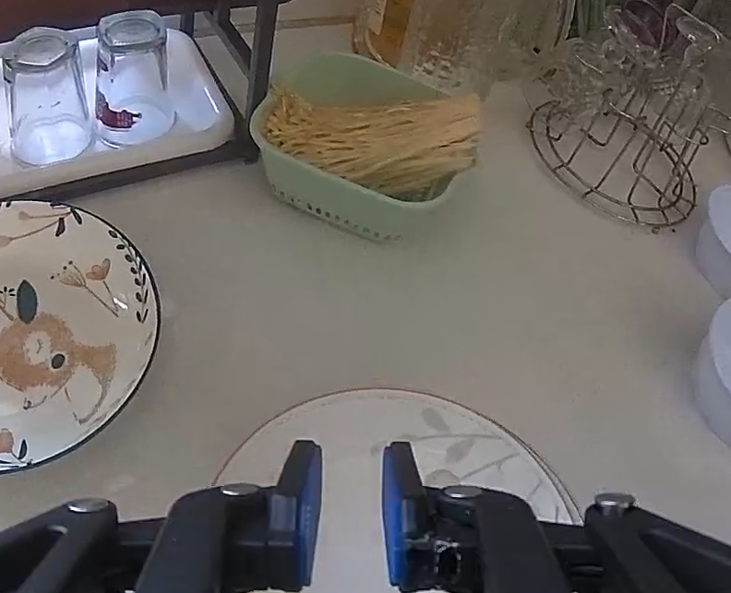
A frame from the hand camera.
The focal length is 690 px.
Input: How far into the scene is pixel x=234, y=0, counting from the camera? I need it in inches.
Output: 18.7
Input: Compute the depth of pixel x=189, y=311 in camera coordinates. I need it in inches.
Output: 16.2
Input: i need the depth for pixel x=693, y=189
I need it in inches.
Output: 23.7
